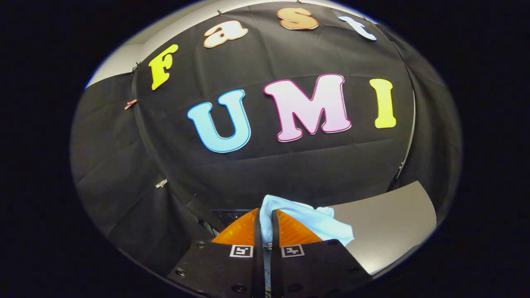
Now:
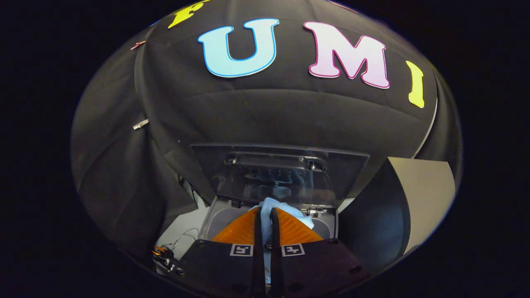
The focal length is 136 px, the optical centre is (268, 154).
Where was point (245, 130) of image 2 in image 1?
[245, 186]
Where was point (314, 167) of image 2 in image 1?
hidden
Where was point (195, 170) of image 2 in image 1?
[212, 215]
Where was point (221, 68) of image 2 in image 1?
[215, 145]
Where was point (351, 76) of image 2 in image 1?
[312, 132]
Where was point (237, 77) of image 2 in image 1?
[228, 152]
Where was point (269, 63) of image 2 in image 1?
[247, 139]
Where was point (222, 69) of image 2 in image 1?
[215, 146]
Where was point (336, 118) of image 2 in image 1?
[309, 168]
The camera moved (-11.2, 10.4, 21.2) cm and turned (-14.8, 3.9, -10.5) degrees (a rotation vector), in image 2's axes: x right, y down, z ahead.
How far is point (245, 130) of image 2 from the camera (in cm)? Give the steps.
Match in image 1: (245, 186)
Lens distortion: too large to triangulate
Depth ≈ 57.8 cm
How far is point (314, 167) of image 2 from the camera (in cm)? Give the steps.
Match in image 1: hidden, so can't triangulate
Depth ≈ 24.4 cm
